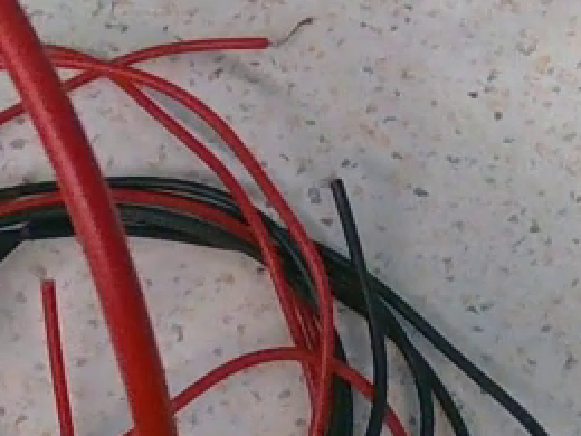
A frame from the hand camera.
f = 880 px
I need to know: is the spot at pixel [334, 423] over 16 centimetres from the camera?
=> Yes.
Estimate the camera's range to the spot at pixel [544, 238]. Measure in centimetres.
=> About 24.1 centimetres from the camera.
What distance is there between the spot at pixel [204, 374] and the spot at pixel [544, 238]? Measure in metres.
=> Roughly 0.096 metres.
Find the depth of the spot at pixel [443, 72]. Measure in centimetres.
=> The depth is 25.1 centimetres.
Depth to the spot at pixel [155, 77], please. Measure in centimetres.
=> Depth: 23.4 centimetres.
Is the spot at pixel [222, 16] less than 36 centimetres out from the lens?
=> Yes.
